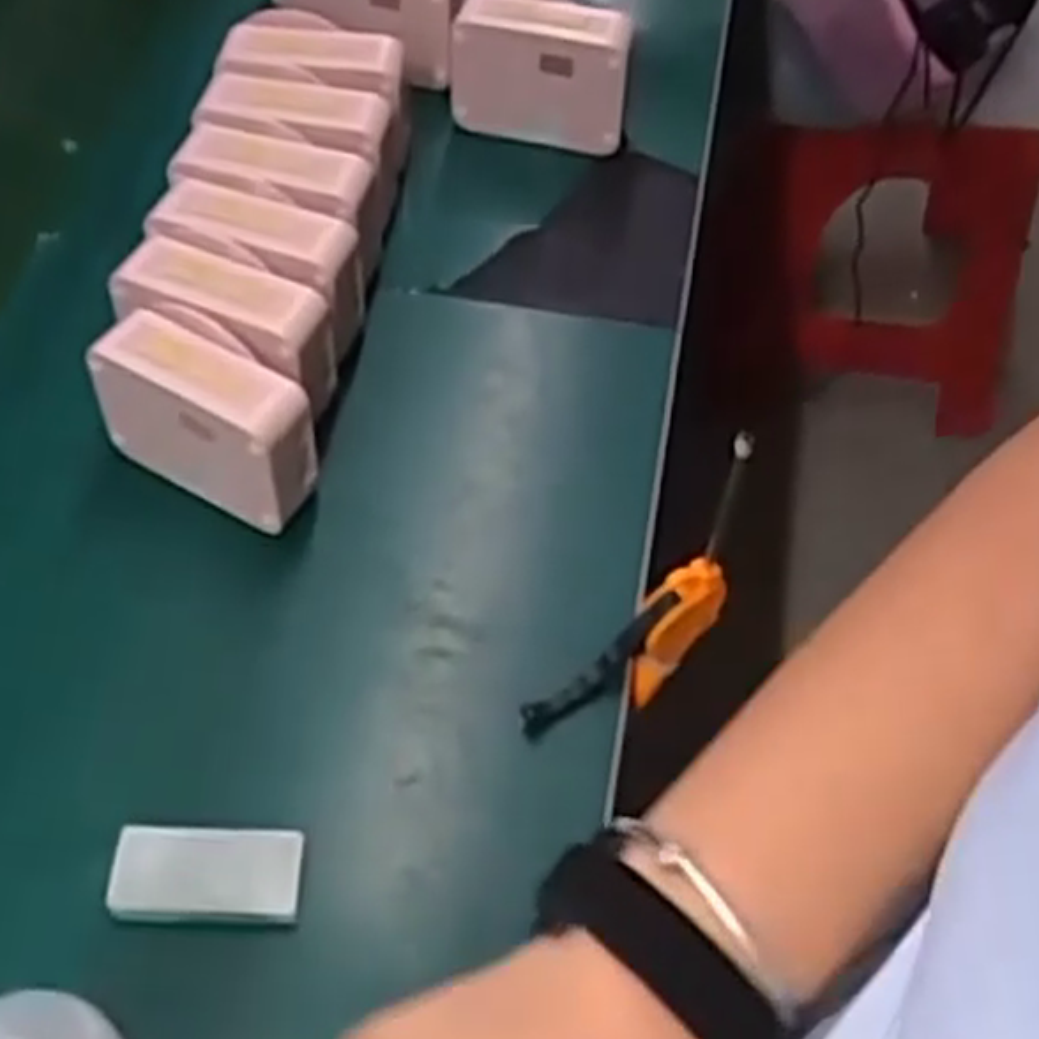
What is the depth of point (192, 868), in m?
0.666
